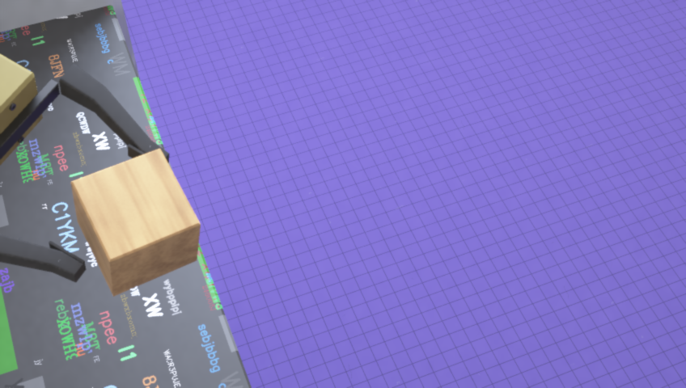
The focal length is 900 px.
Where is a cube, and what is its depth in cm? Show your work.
Location: (136, 221)
Edge pixels: (114, 165), (161, 274)
Size in the image = √((161 − 114)² + (274 − 165)²) = 119 px
True size ≈ 7.5 cm
Distance from the camera = focal length × true size / size in the image = 900 × 7.5 / 119 = 56.7 cm
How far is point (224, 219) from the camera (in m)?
1.562
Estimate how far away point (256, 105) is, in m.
1.716
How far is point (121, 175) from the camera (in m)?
0.535
